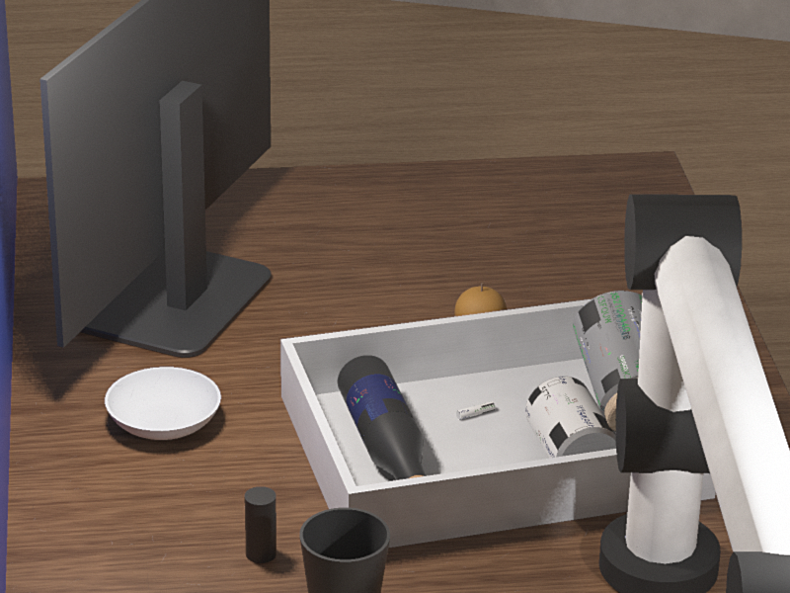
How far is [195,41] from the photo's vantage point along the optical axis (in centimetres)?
276.2

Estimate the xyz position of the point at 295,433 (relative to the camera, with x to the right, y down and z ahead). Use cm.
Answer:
(-10.9, 15.0, 263.9)

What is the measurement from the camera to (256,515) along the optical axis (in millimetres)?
2408

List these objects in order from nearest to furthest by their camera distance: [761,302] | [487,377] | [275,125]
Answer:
1. [487,377]
2. [761,302]
3. [275,125]

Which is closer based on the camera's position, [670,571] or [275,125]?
[670,571]

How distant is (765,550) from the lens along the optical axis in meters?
1.985

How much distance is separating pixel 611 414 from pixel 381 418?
24.4 cm

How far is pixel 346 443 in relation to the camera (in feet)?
8.593

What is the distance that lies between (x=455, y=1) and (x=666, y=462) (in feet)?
9.916

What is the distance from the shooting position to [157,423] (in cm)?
264.4

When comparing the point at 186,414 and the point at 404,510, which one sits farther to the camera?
the point at 186,414

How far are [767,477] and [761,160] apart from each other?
8.772ft

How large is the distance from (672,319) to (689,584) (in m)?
0.322

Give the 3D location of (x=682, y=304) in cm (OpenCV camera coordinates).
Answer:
(26.2, 0.8, 219.2)

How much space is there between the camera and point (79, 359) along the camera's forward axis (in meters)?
2.761

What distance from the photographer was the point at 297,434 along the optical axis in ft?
8.649

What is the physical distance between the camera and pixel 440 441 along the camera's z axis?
2626 millimetres
